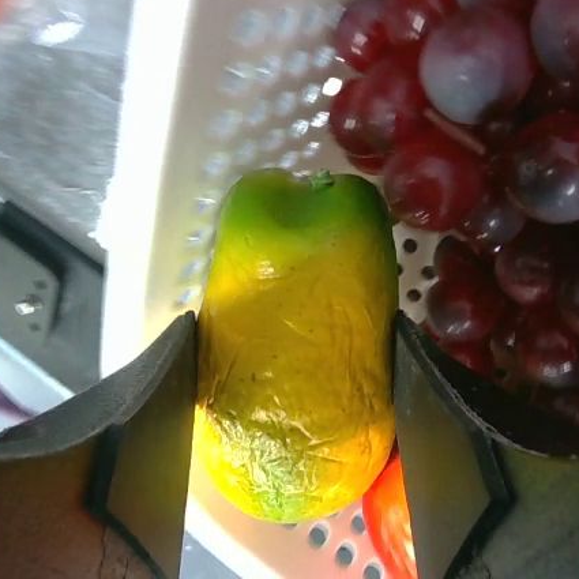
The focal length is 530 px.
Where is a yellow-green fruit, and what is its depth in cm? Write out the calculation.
Location: (294, 388)
Endpoints: (292, 522), (300, 176)
Apparent size = sqrt((300 - 292)**2 + (522 - 176)**2) = 346 px
Physical size ~ 8.6 cm
Distance from the camera = focal length * physical size / apparent size = 530 * 8.6 / 346 = 13.2 cm
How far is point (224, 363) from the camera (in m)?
0.13
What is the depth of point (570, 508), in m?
0.05
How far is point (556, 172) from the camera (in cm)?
9.3
